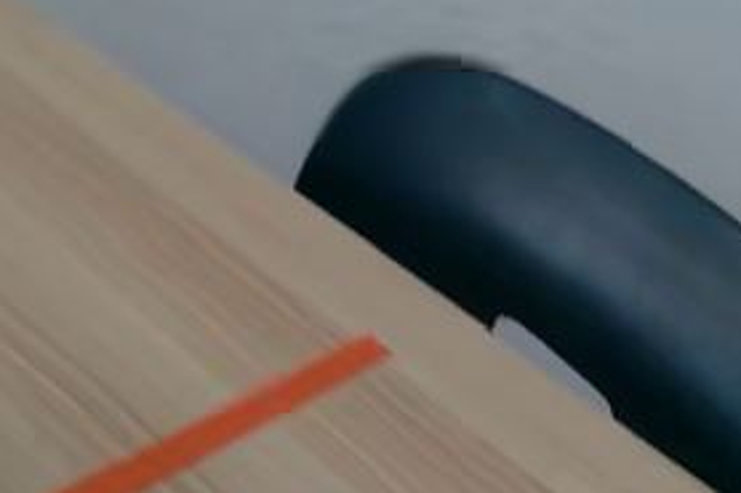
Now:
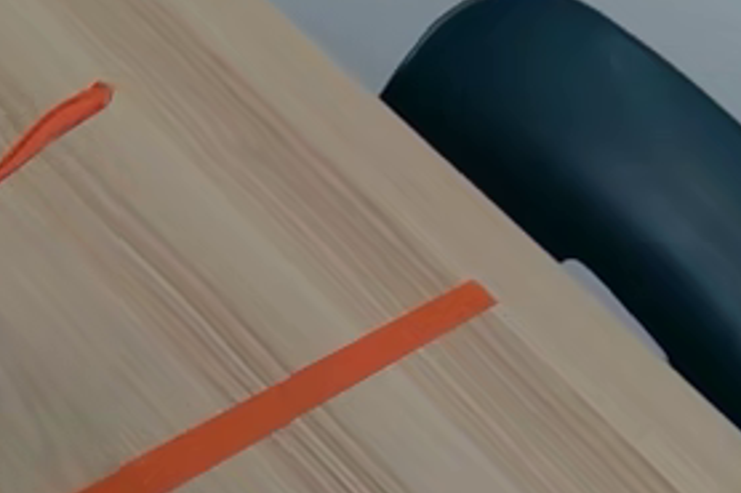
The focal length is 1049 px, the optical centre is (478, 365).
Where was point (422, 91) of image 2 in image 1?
[331, 171]
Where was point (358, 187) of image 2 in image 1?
[247, 258]
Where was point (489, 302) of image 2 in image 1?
[383, 354]
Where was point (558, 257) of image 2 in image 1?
[482, 317]
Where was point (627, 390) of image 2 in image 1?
[538, 428]
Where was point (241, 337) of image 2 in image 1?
[104, 406]
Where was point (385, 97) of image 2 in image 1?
[299, 181]
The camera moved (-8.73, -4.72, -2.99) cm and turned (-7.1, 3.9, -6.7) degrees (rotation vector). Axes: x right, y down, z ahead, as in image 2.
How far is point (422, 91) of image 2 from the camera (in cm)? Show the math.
Same point in image 1: (331, 171)
Lens distortion: small
Without the rotation = (331, 171) rotated by (7.1, -3.9, 6.7) degrees = (284, 9)
Disparity in x = 284 - 422 = -138 px
Pixels from centre = 284 - 478 = -194 px
Depth = (focal length · move right - pixels from centre · move ahead) / disparity = (1049 · (-8.73) - (-194) · (-2.99)) / (-138) = (-9157.77 - 580.06) / (-138) = -9737.83 / (-138) = 70.6 cm
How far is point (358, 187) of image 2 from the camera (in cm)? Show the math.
Same point in image 1: (247, 258)
Lens distortion: small
Without the rotation = (247, 258) rotated by (7.1, -3.9, 6.7) degrees = (187, 90)
Disparity in x = 187 - 358 = -171 px
Pixels from centre = 187 - 478 = -291 px
Depth = (focal length · move right - pixels from centre · move ahead) / disparity = (1049 · (-8.73) - (-291) · (-2.99)) / (-171) = (-9157.77 - 870.09) / (-171) = -10027.86 / (-171) = 58.6 cm
